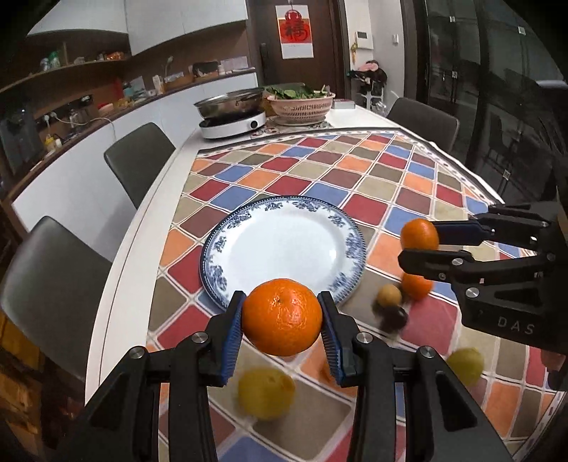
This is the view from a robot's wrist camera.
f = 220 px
Question: Kindly provide the distance between the dark plum at column 392, row 318 and the blue-rimmed white plate at column 284, row 249. (in inches) Leave out the unit.
Answer: 6.4

Question: Between the large orange at column 282, row 316 and point column 377, row 187, what's the distance (inches)? Leave out the unit.
Answer: 14.5

Question: If I'm looking through this camera, how far away is the dark plum at column 392, row 318 (inches)? Leave out the unit.
Answer: 7.3

Question: What depth does the camera see the small tan fruit at column 389, row 296 at (inches)? Leave out the unit.
Answer: 8.0

